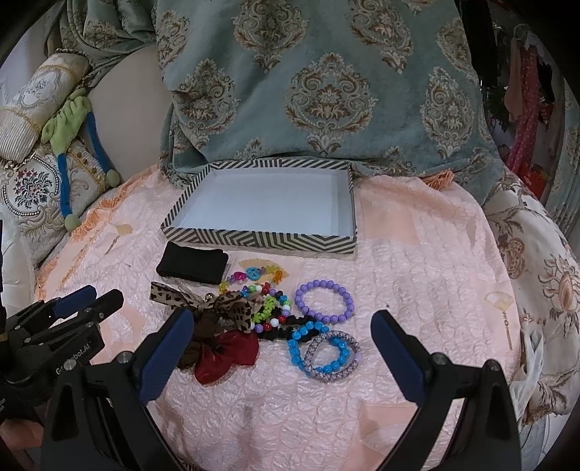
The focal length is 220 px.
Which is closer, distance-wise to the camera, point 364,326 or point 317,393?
point 317,393

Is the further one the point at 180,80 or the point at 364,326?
the point at 180,80

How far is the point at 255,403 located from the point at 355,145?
1.651 ft

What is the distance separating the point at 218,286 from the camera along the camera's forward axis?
0.981 ft

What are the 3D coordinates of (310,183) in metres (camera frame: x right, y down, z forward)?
(0.063, -0.135, 0.449)

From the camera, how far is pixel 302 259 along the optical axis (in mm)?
321

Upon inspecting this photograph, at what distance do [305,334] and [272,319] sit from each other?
0.130 feet

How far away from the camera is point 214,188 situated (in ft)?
1.546

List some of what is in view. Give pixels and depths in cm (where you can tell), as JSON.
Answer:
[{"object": "green-and-blue plush toy", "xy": [69, 123]}, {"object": "black folded cloth", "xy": [194, 266], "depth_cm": 30.1}, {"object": "grey woven bracelet", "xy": [328, 373]}, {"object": "striped open box", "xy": [261, 241], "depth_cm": 32.9}, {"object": "blue bead bracelet", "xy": [295, 350]}, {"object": "teal patterned cushion", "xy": [308, 91], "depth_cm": 41.1}]

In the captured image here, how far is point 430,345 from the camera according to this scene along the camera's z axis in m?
0.195

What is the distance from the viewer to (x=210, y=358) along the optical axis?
20.4 centimetres

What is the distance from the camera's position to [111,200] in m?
0.537

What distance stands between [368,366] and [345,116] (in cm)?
47.7

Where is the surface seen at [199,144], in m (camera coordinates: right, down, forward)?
(-0.203, -0.260, 0.493)

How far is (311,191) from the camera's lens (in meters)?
0.428

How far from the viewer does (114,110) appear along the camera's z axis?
0.531m

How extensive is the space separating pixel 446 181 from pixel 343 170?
0.848ft

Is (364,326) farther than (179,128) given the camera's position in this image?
No
